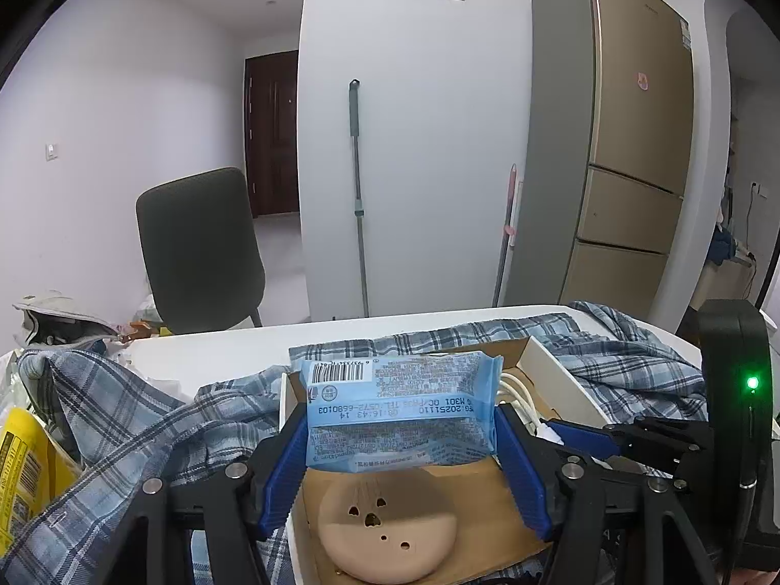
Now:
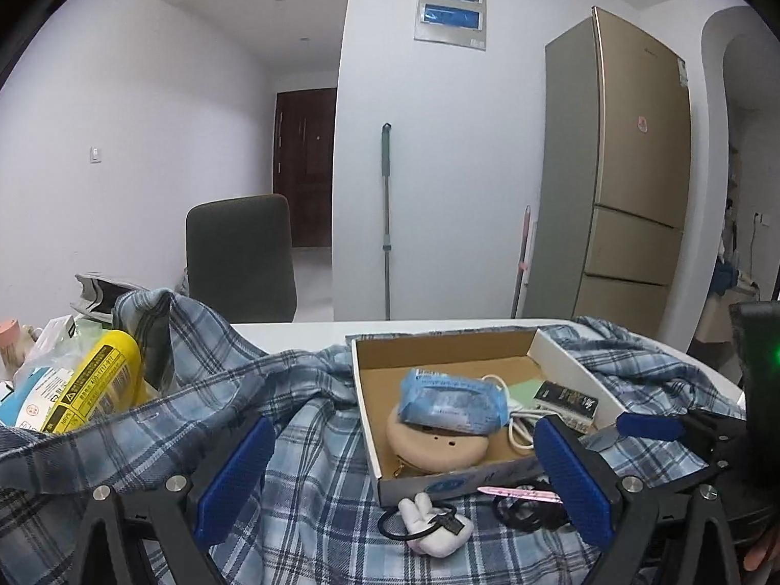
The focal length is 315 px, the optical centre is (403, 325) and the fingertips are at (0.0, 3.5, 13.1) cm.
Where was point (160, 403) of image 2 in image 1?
[66, 500]
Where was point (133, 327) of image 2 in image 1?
[34, 395]
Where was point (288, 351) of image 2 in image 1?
[205, 395]
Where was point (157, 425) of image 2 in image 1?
[69, 528]
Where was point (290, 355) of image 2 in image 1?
[207, 401]
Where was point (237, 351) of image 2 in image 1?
[145, 406]
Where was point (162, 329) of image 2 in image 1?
[57, 398]
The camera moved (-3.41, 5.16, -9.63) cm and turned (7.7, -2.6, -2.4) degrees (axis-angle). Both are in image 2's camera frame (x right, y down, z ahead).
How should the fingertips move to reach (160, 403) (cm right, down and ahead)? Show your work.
Match in image 1: (66, 500)
Lens distortion: too large to triangulate
Depth by eye ~ 16.8 cm
Right of the camera ~ -17.2 cm
Down from the camera ~ 5.5 cm
From the fingertips = (right, down, depth) - fingertips = (-17.2, 5.5, 16.8) - (0.0, 3.5, 13.1) = (-17.2, 2.0, 3.7) cm
Between the fingers? no
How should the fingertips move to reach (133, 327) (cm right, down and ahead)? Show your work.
Match in image 1: (34, 395)
Lens distortion: too large to triangulate
Depth by eye ~ 19.6 cm
Right of the camera ~ -23.3 cm
Down from the camera ~ 0.1 cm
From the fingertips = (right, down, depth) - fingertips = (-23.3, 0.1, 19.6) - (0.0, 3.5, 13.1) = (-23.3, -3.4, 6.5) cm
Between the fingers? no
